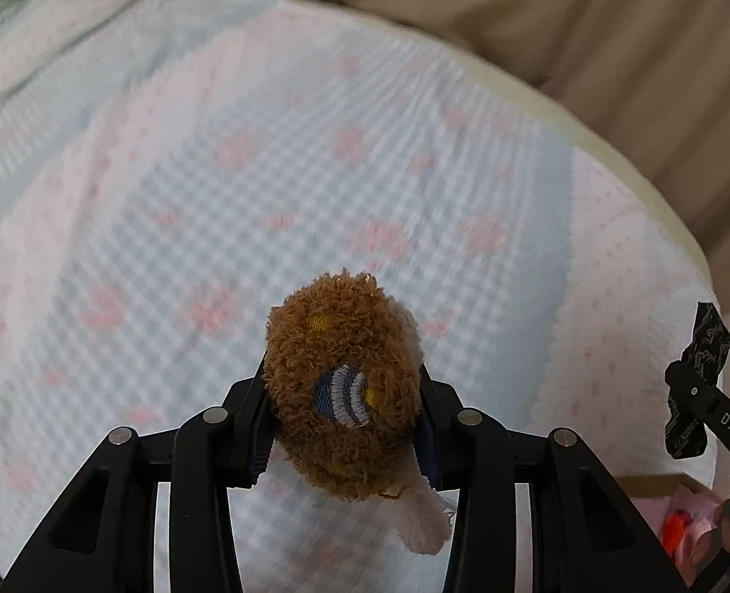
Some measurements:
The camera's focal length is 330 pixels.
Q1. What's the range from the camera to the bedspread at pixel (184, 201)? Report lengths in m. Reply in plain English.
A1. Close to 0.255 m.

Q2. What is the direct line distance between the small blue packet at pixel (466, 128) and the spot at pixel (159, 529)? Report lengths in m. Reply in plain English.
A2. This image doesn't seem to have a small blue packet in it.

